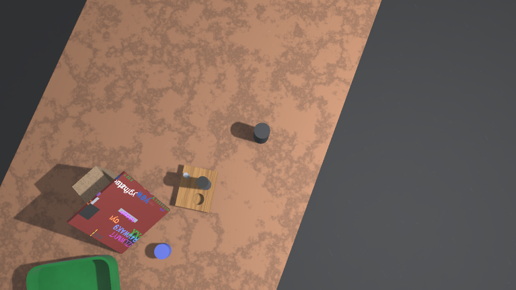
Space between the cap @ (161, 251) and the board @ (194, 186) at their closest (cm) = 7.2 cm
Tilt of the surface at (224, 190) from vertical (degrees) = 90°
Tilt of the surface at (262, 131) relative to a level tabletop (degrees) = 0°
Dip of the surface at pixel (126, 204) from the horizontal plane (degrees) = 56°
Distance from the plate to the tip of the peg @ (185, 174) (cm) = 2.7 cm
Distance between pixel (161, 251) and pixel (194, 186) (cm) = 13.2 cm
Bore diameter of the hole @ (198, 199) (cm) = 2.2 cm
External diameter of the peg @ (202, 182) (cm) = 2.1 cm
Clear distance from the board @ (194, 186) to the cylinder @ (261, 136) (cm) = 9.4 cm
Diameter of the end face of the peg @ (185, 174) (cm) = 0.9 cm
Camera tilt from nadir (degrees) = 10°
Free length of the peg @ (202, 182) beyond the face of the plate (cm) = 6.2 cm
